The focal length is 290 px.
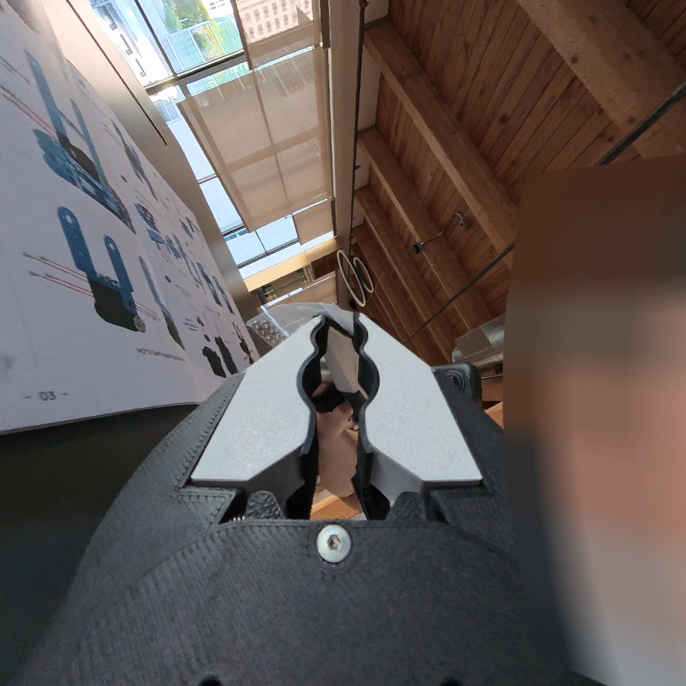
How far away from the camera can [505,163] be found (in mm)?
2537

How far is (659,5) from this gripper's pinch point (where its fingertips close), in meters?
2.544

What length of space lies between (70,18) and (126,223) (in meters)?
0.327

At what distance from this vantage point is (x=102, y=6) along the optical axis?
236.0 centimetres

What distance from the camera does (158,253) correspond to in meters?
0.210

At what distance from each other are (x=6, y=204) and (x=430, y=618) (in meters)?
0.155

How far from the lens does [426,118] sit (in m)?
2.805

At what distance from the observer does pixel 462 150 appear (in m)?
2.734

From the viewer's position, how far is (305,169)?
4.509 metres

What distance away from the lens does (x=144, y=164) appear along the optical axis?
289mm

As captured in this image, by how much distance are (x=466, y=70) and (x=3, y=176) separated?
11.466ft

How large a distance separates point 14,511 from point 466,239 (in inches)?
155.72

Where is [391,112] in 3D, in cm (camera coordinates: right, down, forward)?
(62.1, -298.4, 371.8)

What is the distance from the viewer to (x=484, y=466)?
0.218ft

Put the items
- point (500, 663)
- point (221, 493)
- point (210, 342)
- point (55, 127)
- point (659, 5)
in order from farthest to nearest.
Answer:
point (659, 5)
point (210, 342)
point (55, 127)
point (221, 493)
point (500, 663)

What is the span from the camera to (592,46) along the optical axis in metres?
1.435

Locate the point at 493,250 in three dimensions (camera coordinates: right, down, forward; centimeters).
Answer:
(164.4, -101.2, 314.2)

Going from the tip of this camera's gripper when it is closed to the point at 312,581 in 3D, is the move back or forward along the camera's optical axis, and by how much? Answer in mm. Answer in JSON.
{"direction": "back", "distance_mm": 107}

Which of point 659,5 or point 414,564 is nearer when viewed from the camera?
point 414,564

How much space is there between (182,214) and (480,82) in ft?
10.456

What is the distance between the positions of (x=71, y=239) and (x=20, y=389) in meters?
0.069

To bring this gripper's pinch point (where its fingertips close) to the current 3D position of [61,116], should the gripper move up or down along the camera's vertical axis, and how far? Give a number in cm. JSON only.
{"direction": "up", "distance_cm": 9.7}

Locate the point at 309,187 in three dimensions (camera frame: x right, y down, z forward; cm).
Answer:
(-56.0, -264.4, 487.9)

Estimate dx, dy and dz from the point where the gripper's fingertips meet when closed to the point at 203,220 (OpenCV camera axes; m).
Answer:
(-0.228, -0.185, 0.317)

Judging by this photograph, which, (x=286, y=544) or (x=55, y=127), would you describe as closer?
(x=286, y=544)

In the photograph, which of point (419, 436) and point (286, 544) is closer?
point (286, 544)

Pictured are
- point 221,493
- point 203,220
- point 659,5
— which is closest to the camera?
point 221,493
